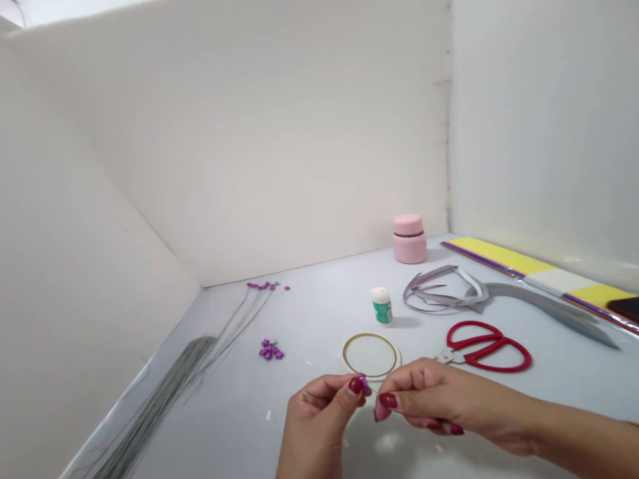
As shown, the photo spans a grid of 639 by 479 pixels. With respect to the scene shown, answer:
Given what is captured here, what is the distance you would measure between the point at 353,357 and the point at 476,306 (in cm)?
25.5

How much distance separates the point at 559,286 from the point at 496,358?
242mm

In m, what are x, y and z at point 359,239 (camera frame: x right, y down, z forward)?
(0.208, 0.002, 1.117)

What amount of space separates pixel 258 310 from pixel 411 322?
0.328m

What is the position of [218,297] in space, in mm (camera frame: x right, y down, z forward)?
(-282, 214, 559)

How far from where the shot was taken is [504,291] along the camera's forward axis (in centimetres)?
41.2

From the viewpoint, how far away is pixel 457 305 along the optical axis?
1.266ft

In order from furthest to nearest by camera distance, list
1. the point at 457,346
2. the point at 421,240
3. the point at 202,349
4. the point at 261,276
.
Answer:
the point at 261,276 > the point at 421,240 > the point at 202,349 > the point at 457,346

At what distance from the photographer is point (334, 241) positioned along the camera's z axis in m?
1.125

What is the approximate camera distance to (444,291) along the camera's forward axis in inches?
17.64

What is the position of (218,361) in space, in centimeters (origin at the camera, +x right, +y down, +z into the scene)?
(-18.3, 29.3, 36.5)

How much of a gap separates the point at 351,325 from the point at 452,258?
1.181ft

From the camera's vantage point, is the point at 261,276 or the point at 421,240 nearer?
the point at 421,240

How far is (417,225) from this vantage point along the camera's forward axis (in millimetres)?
516

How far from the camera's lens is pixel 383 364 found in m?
0.315

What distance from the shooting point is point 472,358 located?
0.303 meters

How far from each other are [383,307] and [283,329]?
212mm

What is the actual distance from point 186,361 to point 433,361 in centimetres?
41.9

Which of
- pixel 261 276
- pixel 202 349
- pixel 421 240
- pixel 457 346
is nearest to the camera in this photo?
pixel 457 346

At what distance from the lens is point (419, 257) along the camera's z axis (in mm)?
555

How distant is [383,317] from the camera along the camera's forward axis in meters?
0.365
